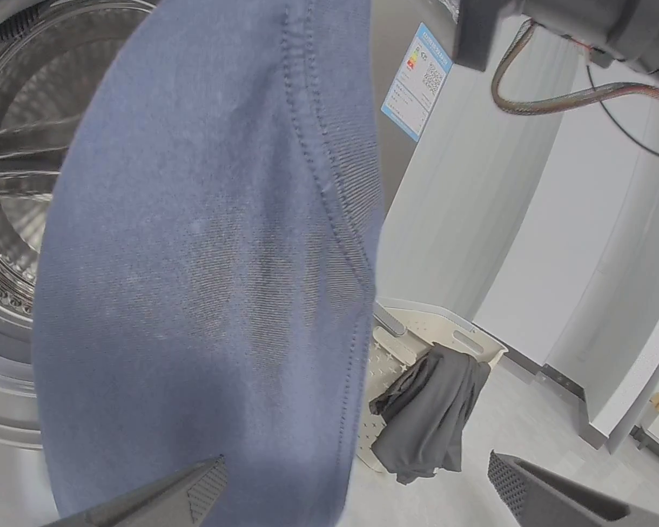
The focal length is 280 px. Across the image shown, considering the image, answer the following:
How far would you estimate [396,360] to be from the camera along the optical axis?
50.8cm

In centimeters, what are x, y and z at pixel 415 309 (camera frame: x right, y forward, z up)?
(24.2, 75.9, -12.6)

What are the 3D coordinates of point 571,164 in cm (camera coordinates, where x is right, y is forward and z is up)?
(191.1, 178.6, 89.5)

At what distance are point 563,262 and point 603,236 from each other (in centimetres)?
38.7

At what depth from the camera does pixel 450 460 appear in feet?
1.499

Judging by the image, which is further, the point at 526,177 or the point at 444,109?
the point at 526,177

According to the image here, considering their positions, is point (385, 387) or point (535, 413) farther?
point (535, 413)

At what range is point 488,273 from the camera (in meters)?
2.026

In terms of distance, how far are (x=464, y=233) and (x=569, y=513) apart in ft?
5.634

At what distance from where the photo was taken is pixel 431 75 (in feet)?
0.891

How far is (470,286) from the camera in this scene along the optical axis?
1925 mm

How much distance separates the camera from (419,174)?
1.162 m

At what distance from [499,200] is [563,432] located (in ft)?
4.807

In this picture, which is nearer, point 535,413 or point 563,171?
point 535,413

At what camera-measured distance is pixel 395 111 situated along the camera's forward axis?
0.871ft

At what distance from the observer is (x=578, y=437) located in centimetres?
100.8

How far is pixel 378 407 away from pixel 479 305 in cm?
210.3

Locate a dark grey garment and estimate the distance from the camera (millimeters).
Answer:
[427,412], 420 millimeters
